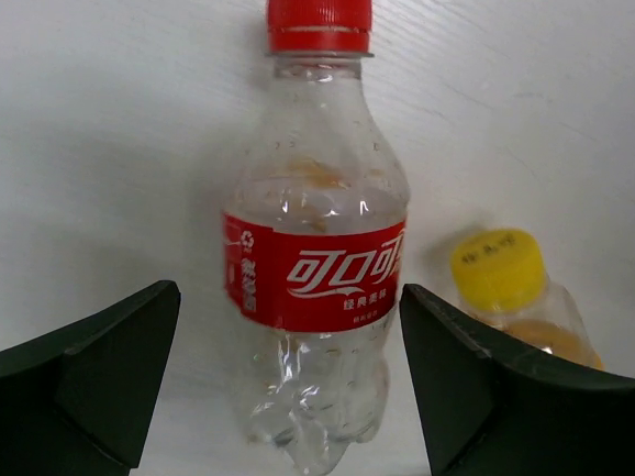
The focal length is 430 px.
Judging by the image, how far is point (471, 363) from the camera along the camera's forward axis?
0.088 metres

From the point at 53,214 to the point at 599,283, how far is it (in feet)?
0.797

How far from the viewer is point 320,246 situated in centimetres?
11.9

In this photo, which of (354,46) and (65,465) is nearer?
(65,465)

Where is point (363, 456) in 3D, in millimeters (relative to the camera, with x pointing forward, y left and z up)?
(230, -24, -117)

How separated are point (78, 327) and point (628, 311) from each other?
244mm

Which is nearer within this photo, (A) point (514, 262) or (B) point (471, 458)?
(B) point (471, 458)

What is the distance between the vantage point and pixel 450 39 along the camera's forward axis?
159 millimetres

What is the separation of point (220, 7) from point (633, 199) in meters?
0.190

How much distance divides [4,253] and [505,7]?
21.0 cm

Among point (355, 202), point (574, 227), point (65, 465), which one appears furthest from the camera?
point (574, 227)

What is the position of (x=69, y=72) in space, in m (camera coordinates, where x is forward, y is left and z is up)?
(0.143, 0.084, 0.056)

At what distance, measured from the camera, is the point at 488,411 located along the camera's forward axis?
0.263ft

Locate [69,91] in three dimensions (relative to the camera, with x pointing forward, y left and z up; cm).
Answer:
(14.5, 8.5, 5.0)

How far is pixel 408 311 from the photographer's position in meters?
0.141

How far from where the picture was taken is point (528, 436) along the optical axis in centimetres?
6.6

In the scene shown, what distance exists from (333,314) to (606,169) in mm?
143

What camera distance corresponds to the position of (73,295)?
6.79 inches

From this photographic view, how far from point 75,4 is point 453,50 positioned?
0.130 meters

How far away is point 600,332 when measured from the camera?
221mm

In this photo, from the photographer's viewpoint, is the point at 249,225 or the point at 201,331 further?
the point at 201,331

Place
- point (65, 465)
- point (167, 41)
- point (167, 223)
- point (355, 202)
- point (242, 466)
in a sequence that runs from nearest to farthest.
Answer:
point (65, 465) < point (355, 202) < point (167, 41) < point (167, 223) < point (242, 466)

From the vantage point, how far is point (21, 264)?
16.5 cm
